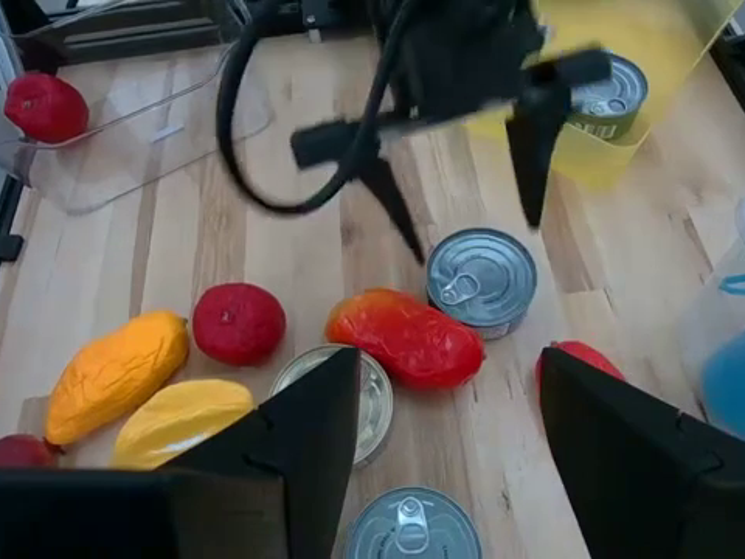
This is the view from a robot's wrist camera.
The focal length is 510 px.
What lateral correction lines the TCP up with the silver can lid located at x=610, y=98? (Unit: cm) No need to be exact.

18 cm to the right

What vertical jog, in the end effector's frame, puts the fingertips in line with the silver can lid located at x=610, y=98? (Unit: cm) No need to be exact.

5 cm up

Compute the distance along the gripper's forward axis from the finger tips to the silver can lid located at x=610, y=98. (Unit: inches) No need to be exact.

16 in

